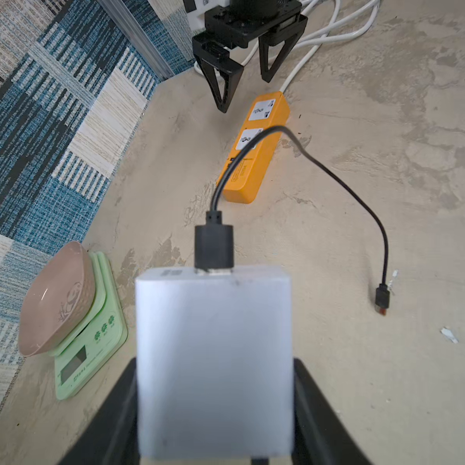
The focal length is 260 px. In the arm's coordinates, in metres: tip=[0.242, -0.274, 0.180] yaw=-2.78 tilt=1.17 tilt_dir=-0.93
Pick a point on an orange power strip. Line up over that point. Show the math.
Orange power strip: at (271, 110)
Spot straight below the gripper: (219, 372)
Error right in the image ≈ 0.004 m
Error up in the image ≈ 0.316 m
Image right, in the arm's axes = (cos(yaw), sin(yaw)) = (cos(-2.78), sin(-2.78)) = (-0.935, -0.354)
Image up, in the arm's axes = (-sin(yaw), cos(yaw)) = (0.354, -0.935)
Move = error right × image right + error up × image up = 0.004 × (-0.935, -0.354) + 0.316 × (0.354, -0.935) = (0.108, -0.297) m
Target = tip + move = (0.242, -0.274) + (0.108, -0.297) = (0.350, -0.571) m
Length of the move = √(0.108² + (-0.297)²) = 0.316 m
Already lined up (within 0.02 m)? 0.316 ≥ 0.02, so no
